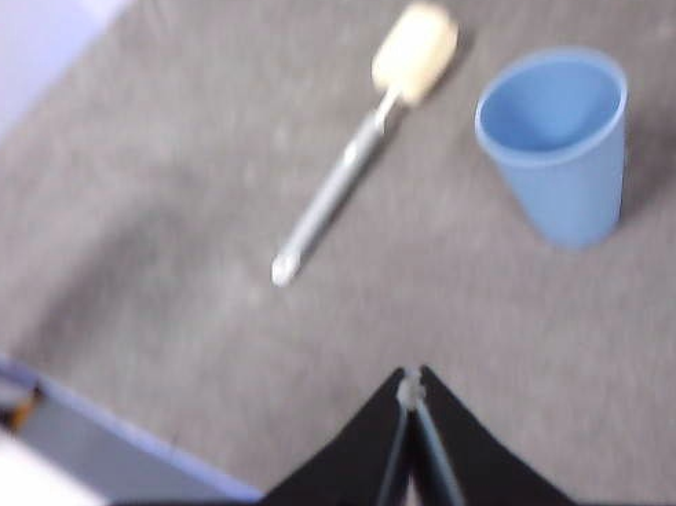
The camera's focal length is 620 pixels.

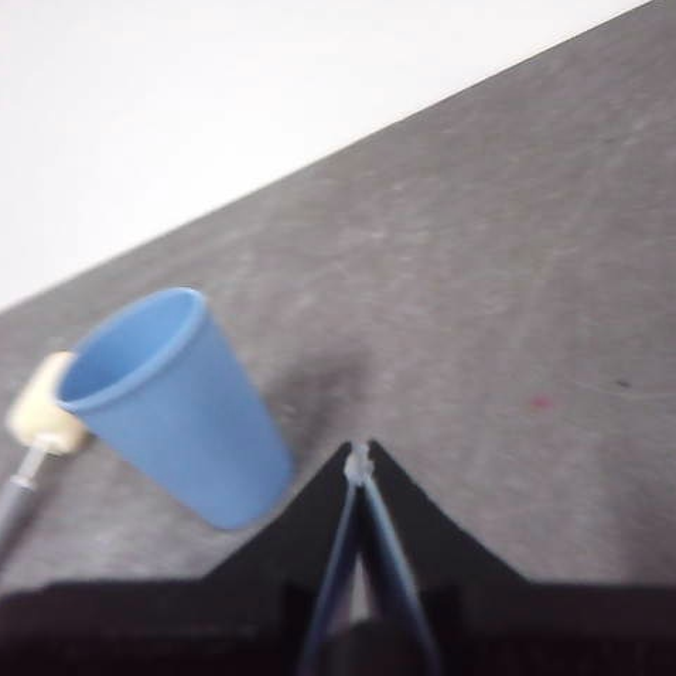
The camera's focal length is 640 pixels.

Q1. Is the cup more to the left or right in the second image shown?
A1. left

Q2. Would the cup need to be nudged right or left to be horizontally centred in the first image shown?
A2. left

